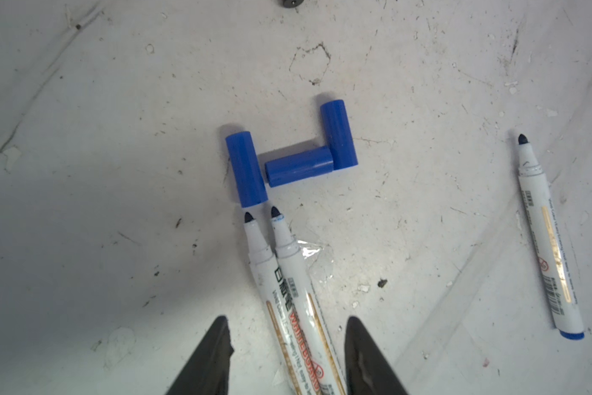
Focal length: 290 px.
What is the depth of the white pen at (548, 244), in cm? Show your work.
Real size ≈ 12.8 cm
Edges: (521, 134), (572, 339)
Size in pixels = √((572 − 521)² + (339 − 134)²) = 211 px
Distance = focal length × real size ÷ size in pixels = 290 × 12.8 ÷ 211 = 17.6 cm
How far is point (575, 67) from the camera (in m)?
0.20
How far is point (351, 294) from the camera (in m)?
0.16
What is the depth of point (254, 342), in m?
0.15
